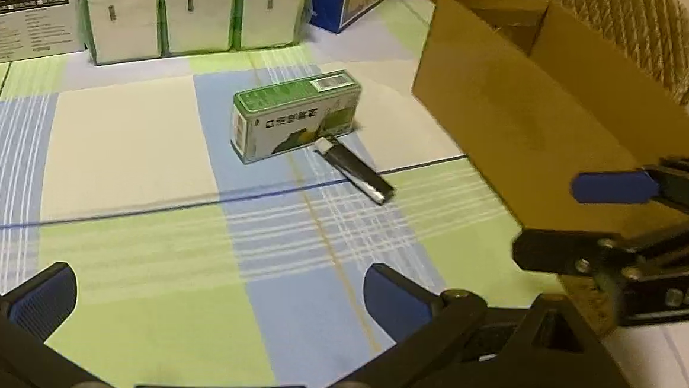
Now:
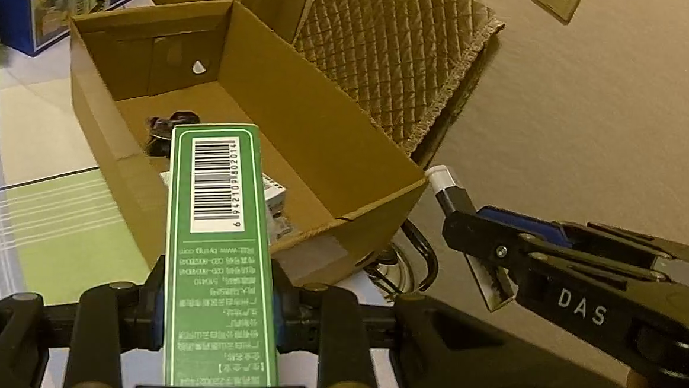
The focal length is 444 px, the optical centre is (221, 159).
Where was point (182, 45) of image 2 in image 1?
[510, 38]
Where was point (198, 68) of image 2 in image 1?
hidden
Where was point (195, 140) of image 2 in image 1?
out of view
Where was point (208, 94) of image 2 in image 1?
hidden
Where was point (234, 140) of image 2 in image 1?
out of view
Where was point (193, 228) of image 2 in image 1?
out of view
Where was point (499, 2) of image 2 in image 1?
out of view
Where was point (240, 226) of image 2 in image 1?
out of view
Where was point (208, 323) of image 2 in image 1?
out of view
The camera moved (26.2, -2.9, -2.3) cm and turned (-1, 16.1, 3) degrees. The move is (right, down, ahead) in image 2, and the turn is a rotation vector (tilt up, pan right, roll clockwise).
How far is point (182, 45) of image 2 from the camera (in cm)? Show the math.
Same point in image 1: (510, 38)
Lens distortion: too large to triangulate
Depth ≈ 55.3 cm
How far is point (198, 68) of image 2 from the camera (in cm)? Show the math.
Same point in image 1: hidden, so can't triangulate
Depth ≈ 59.8 cm
